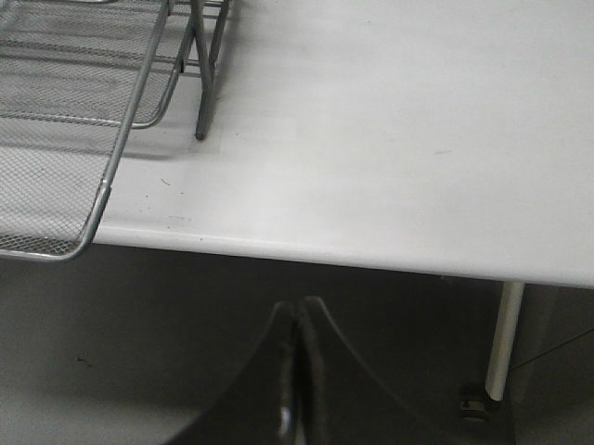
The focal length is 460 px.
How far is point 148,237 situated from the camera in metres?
0.409

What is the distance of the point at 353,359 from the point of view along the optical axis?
0.083m

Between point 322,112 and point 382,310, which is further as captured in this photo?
point 382,310

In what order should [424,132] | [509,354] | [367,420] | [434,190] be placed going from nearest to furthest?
[367,420]
[434,190]
[424,132]
[509,354]

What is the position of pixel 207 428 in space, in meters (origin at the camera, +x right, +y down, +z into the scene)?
(-0.012, 0.030, 0.063)

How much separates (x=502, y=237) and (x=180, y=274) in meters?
0.888

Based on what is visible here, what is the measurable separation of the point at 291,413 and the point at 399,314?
1.079 meters

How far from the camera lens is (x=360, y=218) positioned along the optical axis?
0.421 meters

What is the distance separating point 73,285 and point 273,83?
0.902 meters

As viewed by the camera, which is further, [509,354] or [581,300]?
[509,354]

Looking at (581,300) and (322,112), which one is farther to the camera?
(581,300)

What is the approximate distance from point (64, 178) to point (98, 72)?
13.6 cm

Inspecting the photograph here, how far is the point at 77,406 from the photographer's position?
1025 mm

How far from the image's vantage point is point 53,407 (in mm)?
1025

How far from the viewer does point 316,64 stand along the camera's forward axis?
1.710 ft

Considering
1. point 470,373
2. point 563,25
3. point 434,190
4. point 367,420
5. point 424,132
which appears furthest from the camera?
point 470,373

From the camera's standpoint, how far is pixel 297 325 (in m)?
0.097

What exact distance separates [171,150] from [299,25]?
0.230 m

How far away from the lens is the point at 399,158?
17.94 inches

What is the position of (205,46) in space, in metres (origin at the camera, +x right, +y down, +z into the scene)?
(-0.087, -0.162, 0.450)

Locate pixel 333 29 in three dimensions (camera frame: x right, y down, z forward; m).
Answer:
(0.047, -0.219, 0.552)

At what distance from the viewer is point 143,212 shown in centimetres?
41.9

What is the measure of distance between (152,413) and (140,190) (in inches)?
30.11
